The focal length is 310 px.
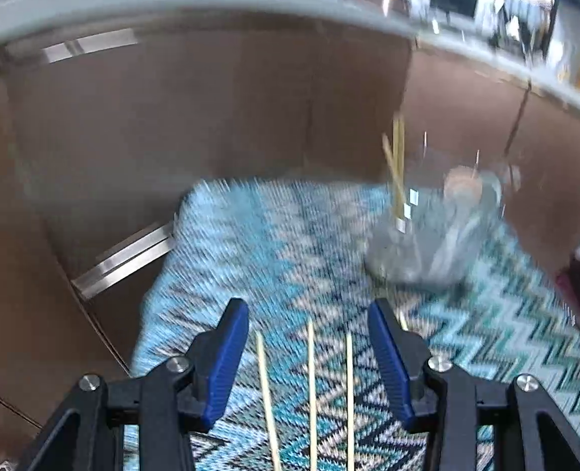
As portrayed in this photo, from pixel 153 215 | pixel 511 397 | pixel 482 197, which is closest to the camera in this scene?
pixel 511 397

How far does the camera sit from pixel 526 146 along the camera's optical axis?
817 mm

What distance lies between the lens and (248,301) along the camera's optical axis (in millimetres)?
345

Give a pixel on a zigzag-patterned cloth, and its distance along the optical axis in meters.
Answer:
[505,369], 0.277 meters

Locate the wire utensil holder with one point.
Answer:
(419, 238)

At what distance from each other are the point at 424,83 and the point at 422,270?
92.2 centimetres

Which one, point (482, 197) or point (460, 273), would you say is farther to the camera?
point (460, 273)

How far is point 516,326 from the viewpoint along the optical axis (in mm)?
327

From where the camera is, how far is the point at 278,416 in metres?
0.245

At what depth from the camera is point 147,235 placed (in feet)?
1.519

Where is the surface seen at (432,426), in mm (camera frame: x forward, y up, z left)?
(66, -53, -38)

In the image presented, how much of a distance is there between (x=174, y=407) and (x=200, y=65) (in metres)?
0.435

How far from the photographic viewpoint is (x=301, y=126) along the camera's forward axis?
65.8 centimetres

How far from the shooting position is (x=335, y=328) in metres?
0.326

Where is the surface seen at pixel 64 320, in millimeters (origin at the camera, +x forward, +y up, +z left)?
(379, -137, 357)

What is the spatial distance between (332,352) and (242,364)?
0.300 feet

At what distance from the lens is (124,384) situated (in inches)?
2.95

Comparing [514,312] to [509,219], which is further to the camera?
[509,219]

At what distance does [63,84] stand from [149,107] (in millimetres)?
131
